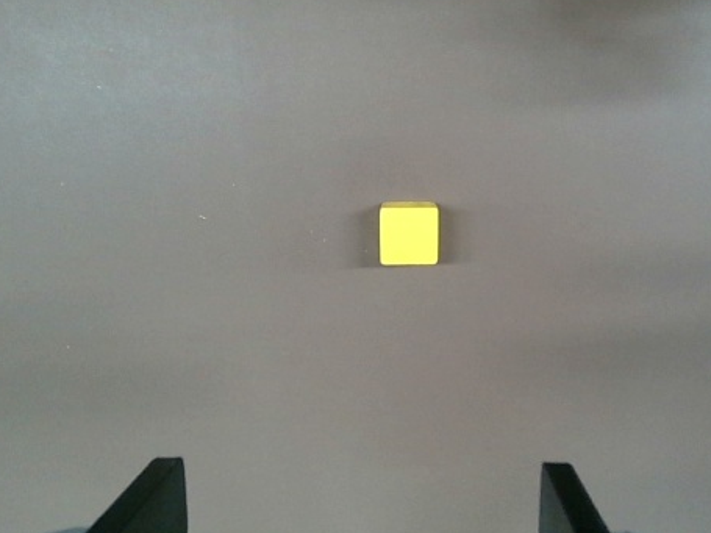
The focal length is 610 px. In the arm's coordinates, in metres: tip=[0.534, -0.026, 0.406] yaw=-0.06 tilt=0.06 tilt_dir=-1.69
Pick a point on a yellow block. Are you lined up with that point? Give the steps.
Yellow block: pixel (410, 236)
Spot straight below the gripper: (393, 254)
Offset right in the picture ~ 0.014 m
Offset up in the picture ~ 0.015 m
Picture right, in the arm's axes = (cos(yaw), sin(yaw)) = (cos(-0.06), sin(-0.06)) = (0.998, -0.060)
Picture up, in the arm's axes = (-sin(yaw), cos(yaw)) = (0.060, 0.998)
Move = offset right * picture right + offset up * picture up = 0.014 * (0.998, -0.060) + 0.015 * (0.060, 0.998) = (0.015, 0.014) m
Goal = tip + move = (0.534, -0.026) + (0.015, 0.014) = (0.549, -0.012) m
Length of the move = sqrt(0.015**2 + 0.014**2) = 0.021 m
Lined up (within 0.02 m)? 0.021 >= 0.02, so no
